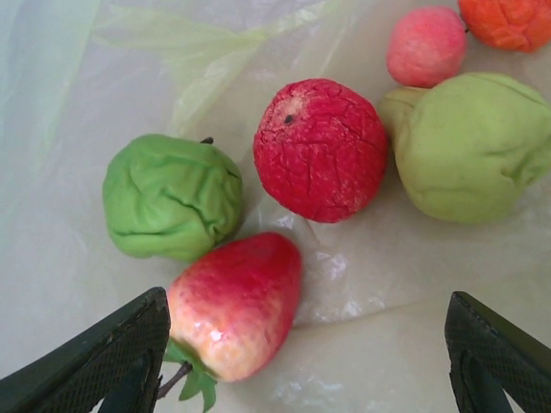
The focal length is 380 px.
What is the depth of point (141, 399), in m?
0.081
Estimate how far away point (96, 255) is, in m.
0.260
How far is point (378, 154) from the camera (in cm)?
17.5
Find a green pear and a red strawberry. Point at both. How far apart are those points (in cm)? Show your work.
Green pear: at (476, 137), depth ≈ 13.9 cm
Red strawberry: at (233, 302), depth ≈ 15.9 cm
Gap in the image plane ≈ 11.5 cm
Depth gap = 15.9 − 13.9 = 2.0 cm
Distance = √(gap in the image plane² + depth gap²) = √(11.5² + 2.0²) = 11.7 cm
